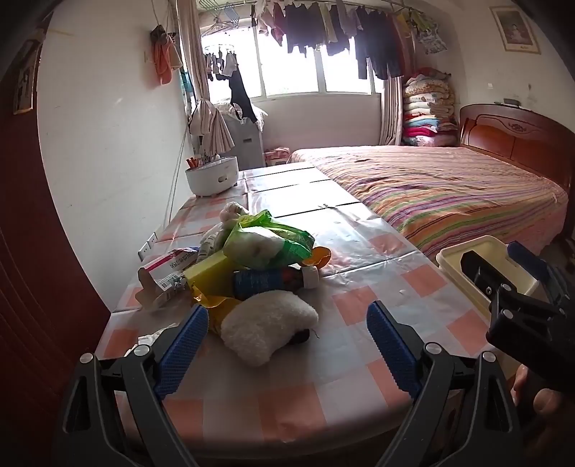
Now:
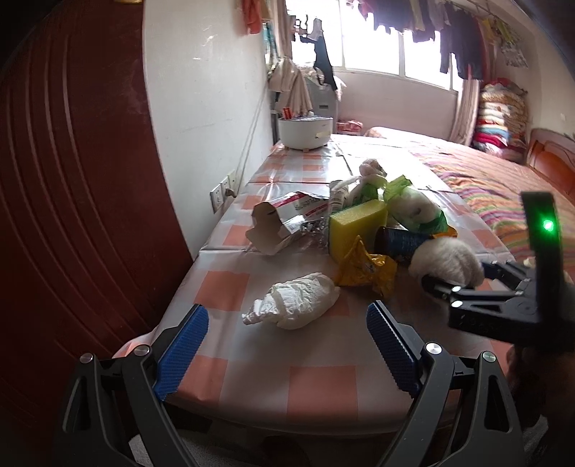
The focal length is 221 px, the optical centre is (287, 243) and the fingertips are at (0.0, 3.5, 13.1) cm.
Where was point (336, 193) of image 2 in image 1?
[202, 245]
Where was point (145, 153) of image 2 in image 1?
[50, 240]
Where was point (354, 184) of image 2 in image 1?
[218, 232]
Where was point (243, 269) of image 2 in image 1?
[135, 325]
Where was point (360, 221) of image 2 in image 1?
[206, 272]
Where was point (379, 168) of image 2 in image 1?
[238, 211]
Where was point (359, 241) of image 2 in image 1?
[200, 292]
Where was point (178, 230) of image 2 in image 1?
[98, 299]
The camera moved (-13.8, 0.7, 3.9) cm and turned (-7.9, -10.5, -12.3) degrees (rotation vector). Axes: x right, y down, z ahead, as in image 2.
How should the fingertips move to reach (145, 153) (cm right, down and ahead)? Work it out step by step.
Match in image 1: (50, 240)
Lens distortion: too large to triangulate
Depth by eye ≈ 22.8 cm
Right of the camera ≈ -18.6 cm
Down from the camera ≈ -11.8 cm
From the fingertips = (right, down, depth) - fingertips = (-18.6, -11.8, 22.8) - (0.0, 3.5, 13.1) = (-18.6, -15.3, 9.7) cm
Would the fingertips close on that exact spot? no
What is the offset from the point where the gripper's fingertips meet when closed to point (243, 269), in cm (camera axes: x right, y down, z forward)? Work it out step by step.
Match in image 1: (135, 325)
Lens distortion: too large to triangulate
Depth by eye ≈ 26.7 cm
Right of the camera = (x - centre x) · depth / focal length = (243 - 287) · 26.7 / 221 = -5.3 cm
Down from the camera = (y - centre y) · depth / focal length = (269 - 243) · 26.7 / 221 = 3.1 cm
From the fingertips = (right, down, depth) - fingertips = (-5.3, 3.1, 26.7) - (0.0, 3.5, 13.1) = (-5.3, -0.4, 13.6) cm
Would the fingertips close on that exact spot? no
